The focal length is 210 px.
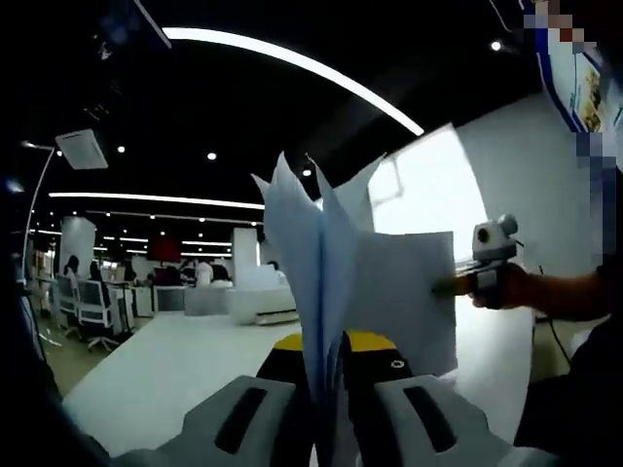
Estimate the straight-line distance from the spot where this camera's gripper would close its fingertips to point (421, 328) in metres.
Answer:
0.15

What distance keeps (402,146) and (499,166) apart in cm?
164.5

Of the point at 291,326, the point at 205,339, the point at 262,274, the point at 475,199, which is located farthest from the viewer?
the point at 475,199

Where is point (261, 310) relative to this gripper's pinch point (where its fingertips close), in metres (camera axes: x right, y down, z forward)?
(-0.292, 0.276, 0.679)

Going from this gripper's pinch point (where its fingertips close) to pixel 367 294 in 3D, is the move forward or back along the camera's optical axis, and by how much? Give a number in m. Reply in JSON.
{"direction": "forward", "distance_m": 0.074}

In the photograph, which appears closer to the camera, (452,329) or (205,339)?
(452,329)

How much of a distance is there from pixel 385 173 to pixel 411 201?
2.348 feet

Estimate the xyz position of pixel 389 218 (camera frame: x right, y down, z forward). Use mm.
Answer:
(934, -252, 3116)

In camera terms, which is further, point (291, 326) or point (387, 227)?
point (387, 227)

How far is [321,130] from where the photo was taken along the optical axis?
263.9 centimetres

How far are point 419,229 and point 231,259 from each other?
17.275 feet

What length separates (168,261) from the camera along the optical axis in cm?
236.9

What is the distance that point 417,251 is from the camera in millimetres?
232

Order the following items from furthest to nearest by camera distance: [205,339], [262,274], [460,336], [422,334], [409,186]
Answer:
[409,186], [262,274], [205,339], [460,336], [422,334]

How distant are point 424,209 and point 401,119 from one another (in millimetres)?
1274

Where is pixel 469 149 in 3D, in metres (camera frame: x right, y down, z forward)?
(1.830, -1.117, 2.066)

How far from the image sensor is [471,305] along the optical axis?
0.54 metres

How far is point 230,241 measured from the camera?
5871 mm

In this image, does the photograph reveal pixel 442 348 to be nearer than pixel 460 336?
Yes

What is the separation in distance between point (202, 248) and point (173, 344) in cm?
601.3

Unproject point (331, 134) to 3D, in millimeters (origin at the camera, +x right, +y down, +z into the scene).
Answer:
(21, -1448, 2738)

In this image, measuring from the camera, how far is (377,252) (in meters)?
0.22

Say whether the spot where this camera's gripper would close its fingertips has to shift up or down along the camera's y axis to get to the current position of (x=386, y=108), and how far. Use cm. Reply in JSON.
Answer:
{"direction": "up", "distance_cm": 140.6}

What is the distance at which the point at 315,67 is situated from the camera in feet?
4.29

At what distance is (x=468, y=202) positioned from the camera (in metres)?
2.12

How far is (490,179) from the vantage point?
6.100ft

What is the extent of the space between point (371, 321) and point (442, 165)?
9.483ft
